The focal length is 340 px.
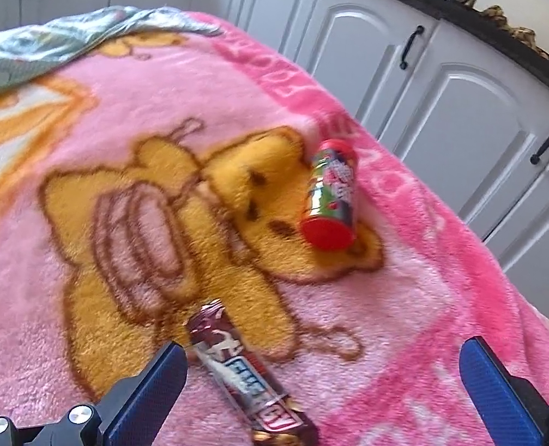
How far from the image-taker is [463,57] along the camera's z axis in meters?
0.61

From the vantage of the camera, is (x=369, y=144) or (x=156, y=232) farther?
(x=369, y=144)

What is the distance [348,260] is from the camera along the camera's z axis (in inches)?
8.08

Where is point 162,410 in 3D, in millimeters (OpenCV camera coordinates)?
(-37, 56, 88)

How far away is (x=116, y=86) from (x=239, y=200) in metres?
0.20

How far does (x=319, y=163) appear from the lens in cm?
22.9

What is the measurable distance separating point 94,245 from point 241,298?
8.9 cm

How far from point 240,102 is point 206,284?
203mm

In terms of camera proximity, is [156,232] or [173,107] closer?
[156,232]

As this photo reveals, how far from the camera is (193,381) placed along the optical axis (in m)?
0.13

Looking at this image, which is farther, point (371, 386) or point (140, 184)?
point (140, 184)

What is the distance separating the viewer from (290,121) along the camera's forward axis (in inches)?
11.26

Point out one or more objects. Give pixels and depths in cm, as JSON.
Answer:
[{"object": "red-capped tube", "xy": [331, 197], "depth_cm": 20.1}, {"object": "blanket", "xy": [47, 262], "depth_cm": 15.4}, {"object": "candy bar", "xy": [254, 393], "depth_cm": 12.8}]

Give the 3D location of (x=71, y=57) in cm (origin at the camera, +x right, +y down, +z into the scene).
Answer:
(-25.3, -20.4, 31.8)

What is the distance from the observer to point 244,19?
3.763ft

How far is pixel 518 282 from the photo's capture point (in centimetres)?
65.8

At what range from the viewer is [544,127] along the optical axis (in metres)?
0.51

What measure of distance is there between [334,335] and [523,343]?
154 millimetres
